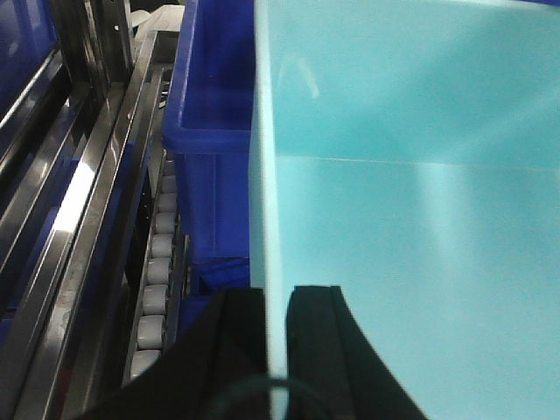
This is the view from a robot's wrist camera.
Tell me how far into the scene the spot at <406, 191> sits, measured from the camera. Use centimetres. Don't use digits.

twenty-four centimetres

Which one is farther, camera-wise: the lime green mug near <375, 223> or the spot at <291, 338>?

no lime green mug visible

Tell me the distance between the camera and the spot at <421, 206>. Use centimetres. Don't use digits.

twenty-four centimetres

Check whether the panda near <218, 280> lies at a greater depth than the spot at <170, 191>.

panda not visible

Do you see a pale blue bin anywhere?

yep

